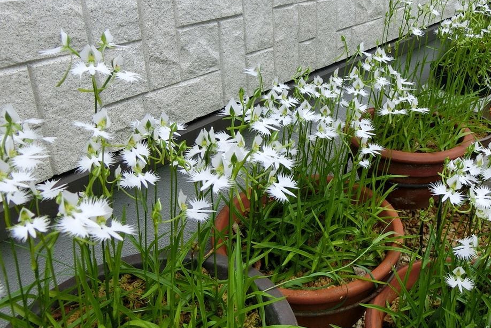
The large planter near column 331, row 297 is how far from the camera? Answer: About 957 millimetres
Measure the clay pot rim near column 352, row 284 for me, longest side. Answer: About 302 millimetres
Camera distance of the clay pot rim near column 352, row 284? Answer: About 976 millimetres
